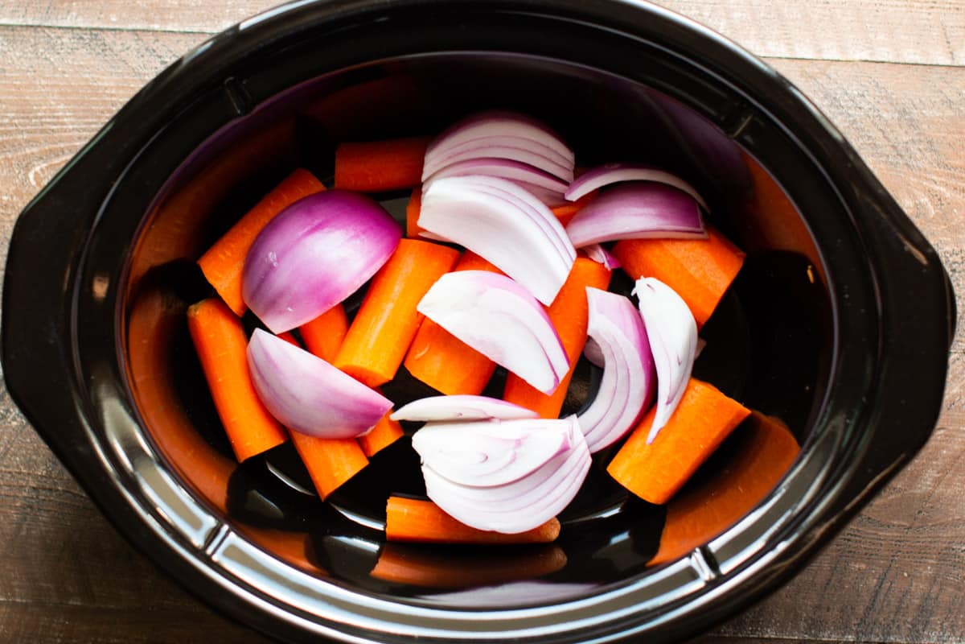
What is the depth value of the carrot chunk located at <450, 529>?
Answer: Somewhere near 0.400 m.
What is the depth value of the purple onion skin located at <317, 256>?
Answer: Somewhere near 0.385 m.
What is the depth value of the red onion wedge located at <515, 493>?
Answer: Somewhere near 0.388 m.
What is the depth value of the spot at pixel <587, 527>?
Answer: Somewhere near 0.413 m.
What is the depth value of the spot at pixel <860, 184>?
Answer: Somewhere near 0.332 m.
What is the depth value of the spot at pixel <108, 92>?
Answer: Somewhere near 0.412 m.
